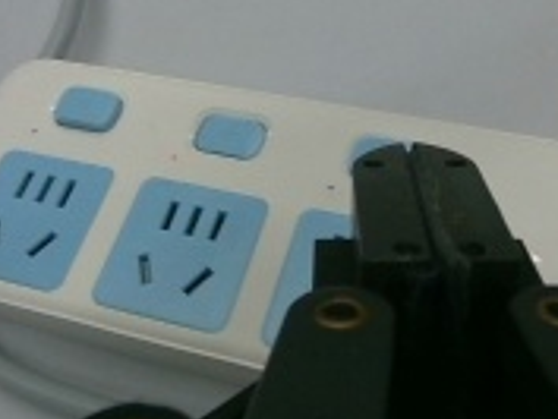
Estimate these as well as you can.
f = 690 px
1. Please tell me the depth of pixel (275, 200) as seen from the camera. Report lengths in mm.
Estimated at 167mm.
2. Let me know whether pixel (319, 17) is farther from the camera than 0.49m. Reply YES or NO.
NO
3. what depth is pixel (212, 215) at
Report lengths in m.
Somewhere near 0.169m.
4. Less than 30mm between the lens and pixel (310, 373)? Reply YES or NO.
NO
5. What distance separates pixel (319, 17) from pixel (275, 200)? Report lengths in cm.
I'd say 9.1cm.
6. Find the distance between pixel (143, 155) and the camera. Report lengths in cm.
It's roughly 18.1cm from the lens.
